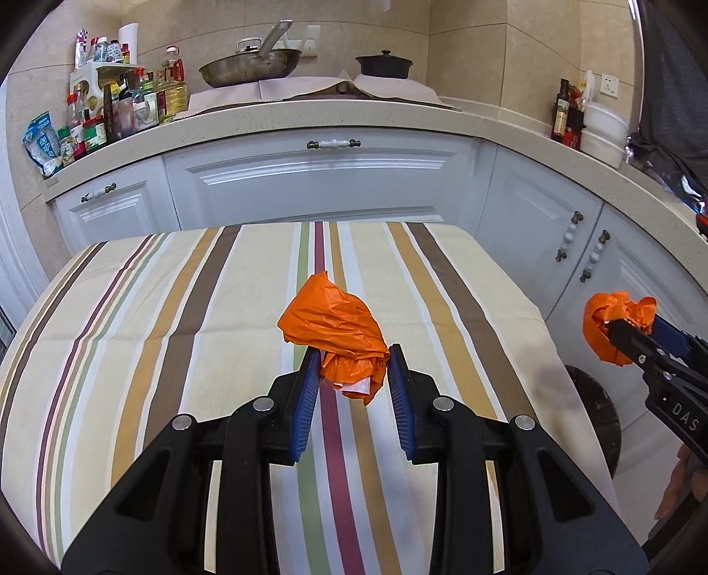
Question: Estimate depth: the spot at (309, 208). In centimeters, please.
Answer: 61.9 centimetres from the camera.

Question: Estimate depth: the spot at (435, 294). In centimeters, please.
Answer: 28.0 centimetres from the camera.

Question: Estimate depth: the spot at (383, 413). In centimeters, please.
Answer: 17.9 centimetres from the camera.

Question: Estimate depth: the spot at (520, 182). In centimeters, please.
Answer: 53.0 centimetres from the camera.

